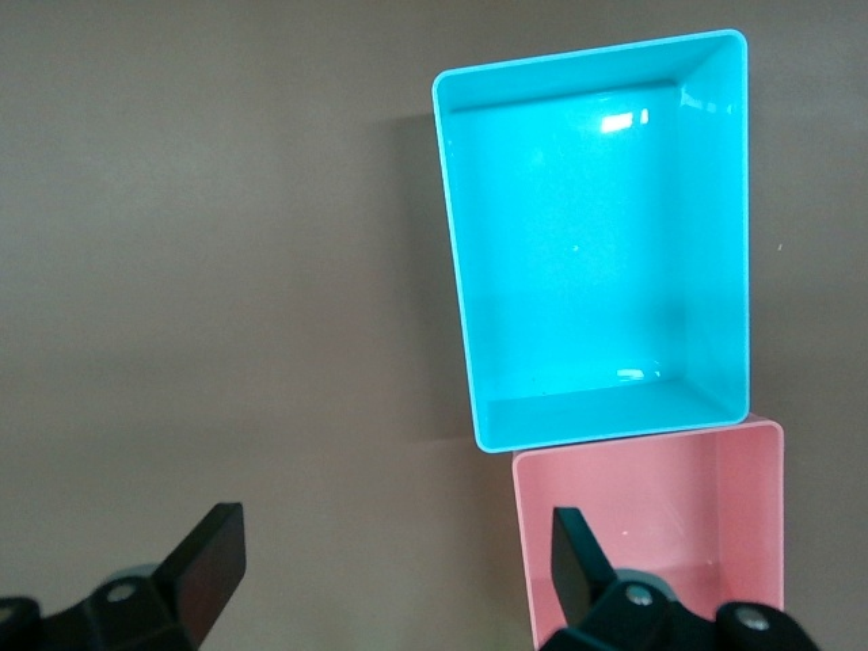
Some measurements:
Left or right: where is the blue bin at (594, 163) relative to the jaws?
Right.

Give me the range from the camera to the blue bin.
Roughly 0.512m.

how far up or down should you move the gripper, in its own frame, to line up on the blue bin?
Up: 0.179m.

